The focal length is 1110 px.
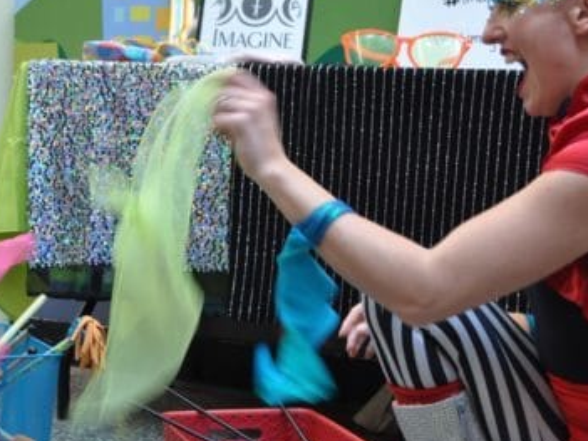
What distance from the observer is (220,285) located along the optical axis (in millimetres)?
2505

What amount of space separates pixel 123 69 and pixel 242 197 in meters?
0.38

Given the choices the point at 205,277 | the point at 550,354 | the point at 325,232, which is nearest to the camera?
the point at 325,232

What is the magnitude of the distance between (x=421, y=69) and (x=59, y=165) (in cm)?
81

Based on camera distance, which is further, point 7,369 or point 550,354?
point 7,369

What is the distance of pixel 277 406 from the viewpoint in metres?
2.33

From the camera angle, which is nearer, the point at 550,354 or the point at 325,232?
the point at 325,232

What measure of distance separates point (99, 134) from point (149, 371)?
105cm

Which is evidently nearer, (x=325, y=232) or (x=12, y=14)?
(x=325, y=232)

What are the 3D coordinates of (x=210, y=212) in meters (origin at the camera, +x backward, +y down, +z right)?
(-2.36, -0.02, -0.18)

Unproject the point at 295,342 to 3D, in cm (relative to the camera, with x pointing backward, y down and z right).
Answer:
(-153, 17, 0)

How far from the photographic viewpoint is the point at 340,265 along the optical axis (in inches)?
45.1

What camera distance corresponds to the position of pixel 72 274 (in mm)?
2585

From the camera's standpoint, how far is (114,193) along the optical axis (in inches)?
70.3

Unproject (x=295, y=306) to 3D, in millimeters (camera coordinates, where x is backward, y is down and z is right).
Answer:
(-1515, 116, 2)

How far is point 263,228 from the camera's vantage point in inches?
91.7

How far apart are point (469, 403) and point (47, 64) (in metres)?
1.34

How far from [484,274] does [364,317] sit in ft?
1.65

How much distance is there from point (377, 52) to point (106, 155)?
69 cm

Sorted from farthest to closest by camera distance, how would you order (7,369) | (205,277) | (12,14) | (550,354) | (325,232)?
(12,14) > (205,277) > (7,369) > (550,354) > (325,232)

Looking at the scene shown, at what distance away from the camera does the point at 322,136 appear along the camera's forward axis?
2.27 meters

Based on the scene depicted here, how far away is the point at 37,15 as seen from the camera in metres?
3.32

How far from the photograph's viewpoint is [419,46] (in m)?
2.59
